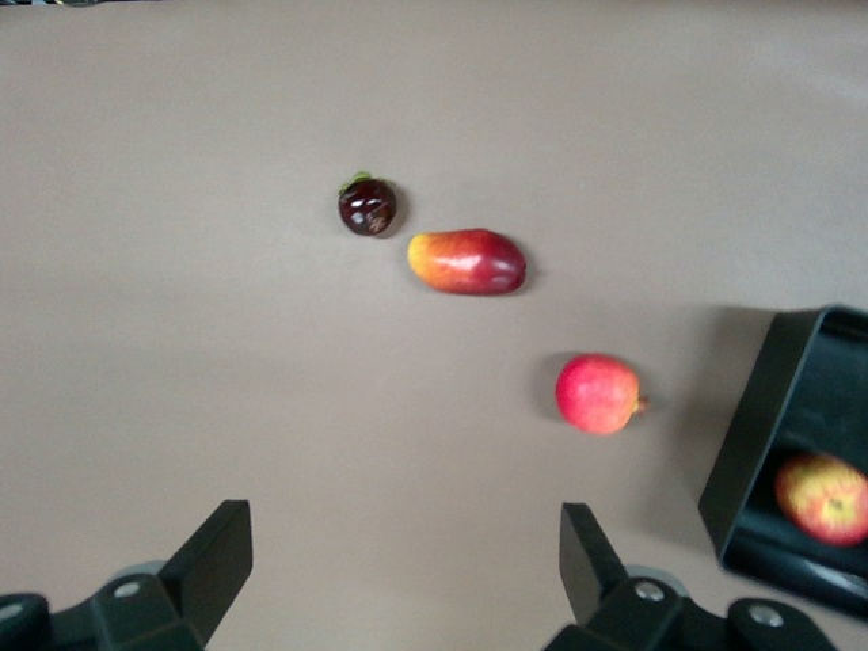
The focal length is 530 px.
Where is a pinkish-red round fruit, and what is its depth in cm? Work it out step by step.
Location: (597, 393)
Edge pixels: (569, 361), (625, 425)
Span in pixels = sqrt((625 - 569)^2 + (425 - 361)^2) = 85 px
Actual span: about 7.8 cm
Depth = focal length * actual span / span in pixels = 530 * 7.8 / 85 = 48.6 cm
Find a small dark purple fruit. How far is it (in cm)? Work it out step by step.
Location: (365, 206)
Edge pixels: (339, 199), (395, 215)
Span in pixels = sqrt((395 - 339)^2 + (215 - 199)^2) = 58 px
Actual span: about 6.0 cm
Depth = focal length * actual span / span in pixels = 530 * 6.0 / 58 = 54.8 cm
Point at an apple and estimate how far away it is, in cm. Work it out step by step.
Location: (821, 498)
Edge pixels: (821, 456), (821, 541)
Span in pixels = 541 - 456 = 85 px
Actual span: about 7.5 cm
Depth = focal length * actual span / span in pixels = 530 * 7.5 / 85 = 46.8 cm
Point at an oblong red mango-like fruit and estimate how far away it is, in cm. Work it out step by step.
Location: (467, 263)
Edge pixels: (408, 262), (526, 262)
Span in pixels = 526 - 408 = 118 px
Actual span: about 11.8 cm
Depth = focal length * actual span / span in pixels = 530 * 11.8 / 118 = 53.0 cm
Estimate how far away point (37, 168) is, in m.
0.663
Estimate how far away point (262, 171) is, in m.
0.604
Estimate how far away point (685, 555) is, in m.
0.548
